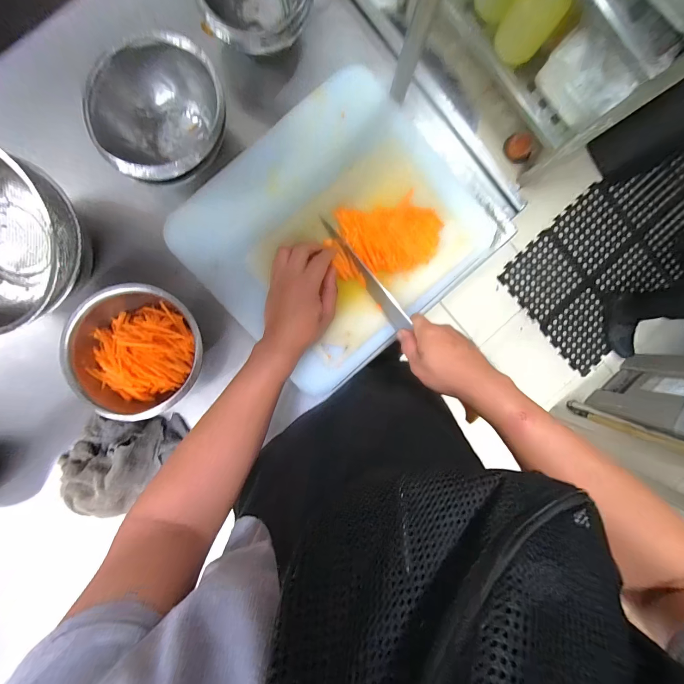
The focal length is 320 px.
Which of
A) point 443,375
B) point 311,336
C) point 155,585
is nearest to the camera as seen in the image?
point 155,585

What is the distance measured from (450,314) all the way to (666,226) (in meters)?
1.133

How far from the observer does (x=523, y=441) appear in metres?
0.327

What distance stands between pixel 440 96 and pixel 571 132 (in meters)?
1.035

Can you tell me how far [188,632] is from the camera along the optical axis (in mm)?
174

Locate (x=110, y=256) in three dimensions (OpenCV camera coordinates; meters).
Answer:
(-0.352, -0.131, 0.491)

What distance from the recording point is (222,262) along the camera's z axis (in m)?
0.476

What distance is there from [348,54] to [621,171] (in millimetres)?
1538

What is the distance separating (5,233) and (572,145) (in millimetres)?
1546

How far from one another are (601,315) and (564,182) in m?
0.621

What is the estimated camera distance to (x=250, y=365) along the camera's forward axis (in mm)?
420

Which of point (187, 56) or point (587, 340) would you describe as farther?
point (587, 340)

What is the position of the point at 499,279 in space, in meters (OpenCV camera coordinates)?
(0.705, -0.281, 1.450)

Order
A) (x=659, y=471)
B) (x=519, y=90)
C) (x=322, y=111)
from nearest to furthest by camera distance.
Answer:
(x=322, y=111) < (x=659, y=471) < (x=519, y=90)

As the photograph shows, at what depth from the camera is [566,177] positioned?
4.599 ft

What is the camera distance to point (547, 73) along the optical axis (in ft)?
3.702

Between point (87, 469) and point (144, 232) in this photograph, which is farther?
point (144, 232)

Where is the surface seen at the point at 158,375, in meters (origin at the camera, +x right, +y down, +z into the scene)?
(-0.249, 0.045, 0.438)

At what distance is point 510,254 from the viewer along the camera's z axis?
4.729ft

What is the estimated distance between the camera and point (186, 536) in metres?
0.299

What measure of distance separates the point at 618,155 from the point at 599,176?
9.2 cm

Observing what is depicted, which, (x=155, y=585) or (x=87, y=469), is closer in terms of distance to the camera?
(x=155, y=585)

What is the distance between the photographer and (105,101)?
16.19 inches
